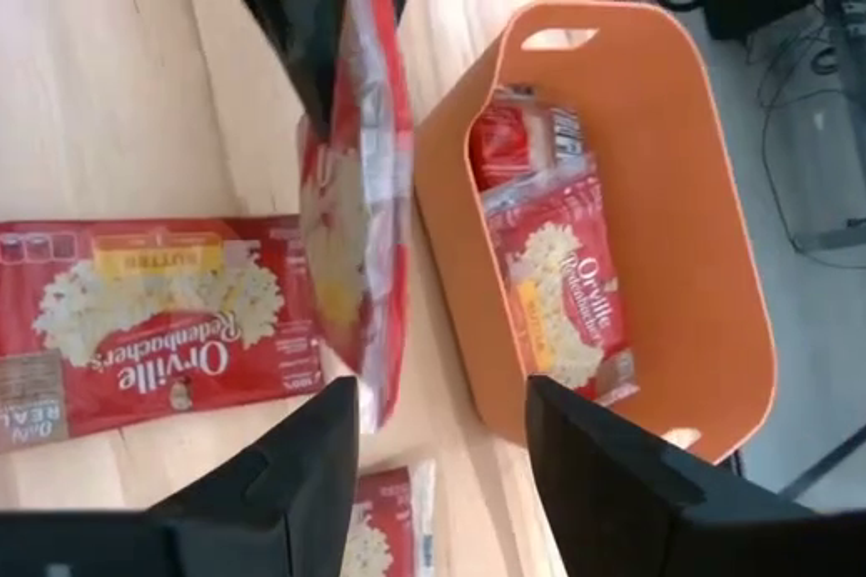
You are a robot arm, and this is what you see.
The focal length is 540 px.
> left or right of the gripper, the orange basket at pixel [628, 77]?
right
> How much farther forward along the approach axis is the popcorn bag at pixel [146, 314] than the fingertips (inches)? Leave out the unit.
6.1
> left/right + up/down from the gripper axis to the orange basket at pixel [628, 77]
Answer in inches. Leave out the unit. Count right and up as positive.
(6.0, 2.8)
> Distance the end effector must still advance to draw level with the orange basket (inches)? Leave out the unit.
12.4
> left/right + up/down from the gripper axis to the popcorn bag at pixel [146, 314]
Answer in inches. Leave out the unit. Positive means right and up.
(-5.4, -1.8)
